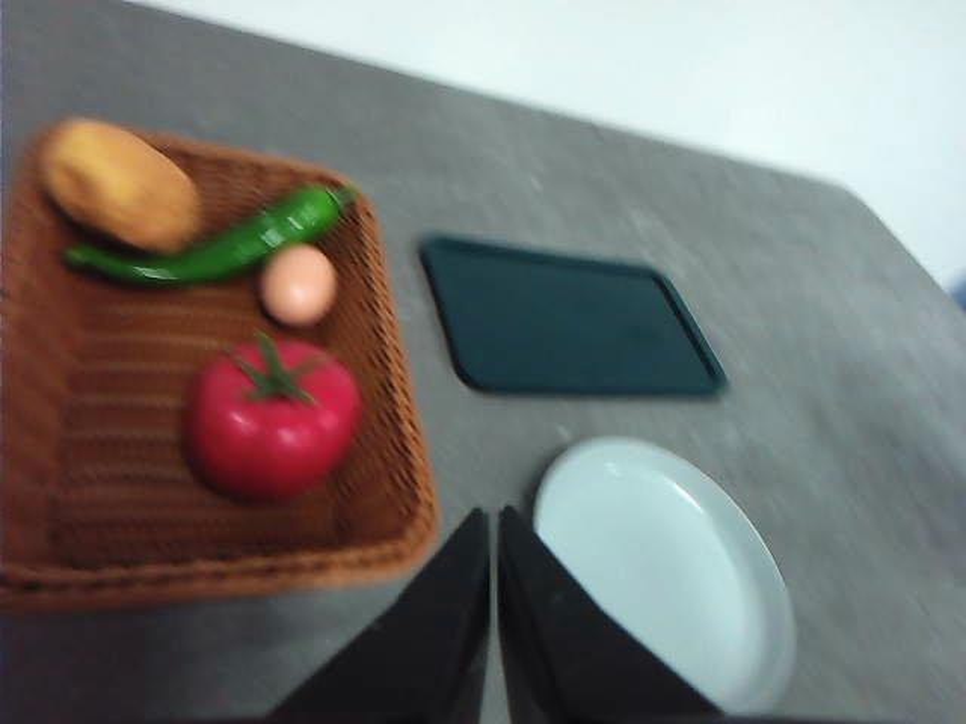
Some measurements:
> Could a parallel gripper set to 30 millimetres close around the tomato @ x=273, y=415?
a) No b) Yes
a
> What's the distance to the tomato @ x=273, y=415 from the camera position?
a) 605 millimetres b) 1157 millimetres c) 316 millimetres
c
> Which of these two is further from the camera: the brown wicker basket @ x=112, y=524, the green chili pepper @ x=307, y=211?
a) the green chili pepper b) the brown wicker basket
a
